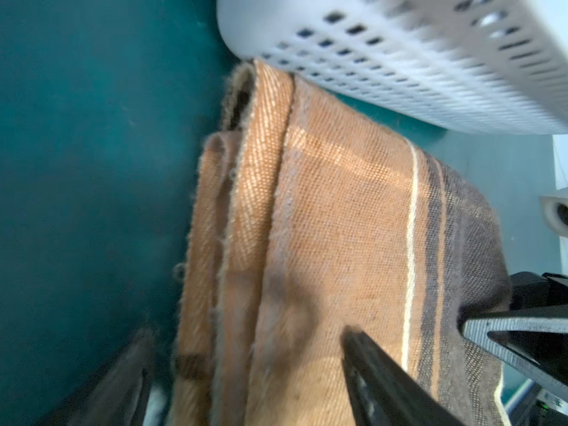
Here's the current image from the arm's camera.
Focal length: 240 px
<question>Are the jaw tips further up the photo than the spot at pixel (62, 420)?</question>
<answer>Yes.</answer>
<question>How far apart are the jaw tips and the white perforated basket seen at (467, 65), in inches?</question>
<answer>About 5.5in straight-line.</answer>
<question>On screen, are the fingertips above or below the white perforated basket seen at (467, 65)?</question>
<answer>The fingertips appear below the white perforated basket seen at (467, 65) in the camera image.</answer>
